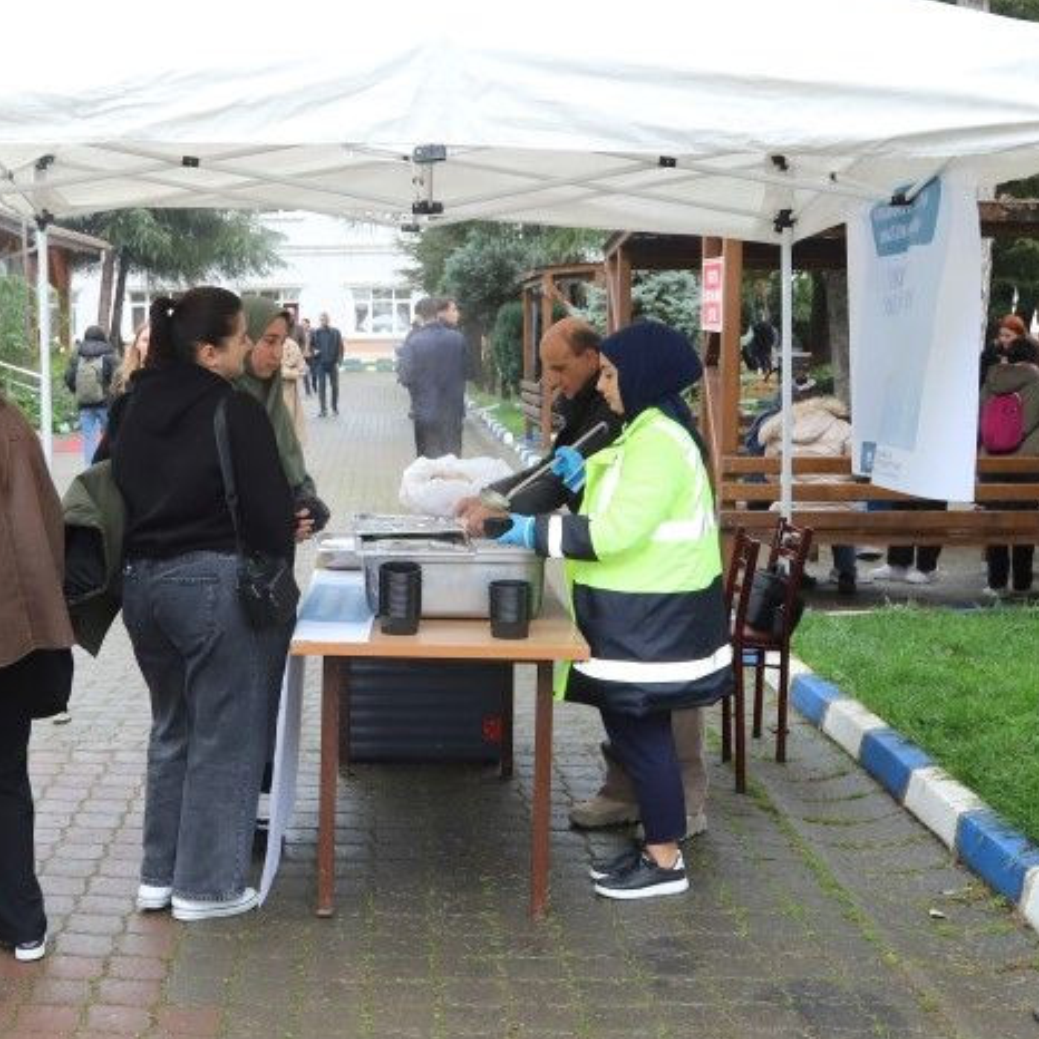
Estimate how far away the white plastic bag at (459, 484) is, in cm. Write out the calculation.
Endpoints: (401, 474), (506, 476)
Physical size ~ 37.1 cm
Apparent size = sqrt((506 - 401)**2 + (476 - 474)**2) = 105 px
Focal length ~ 1630 px
Depth = focal length * physical size / apparent size = 1630 * 37.1 / 105 = 575.9 cm
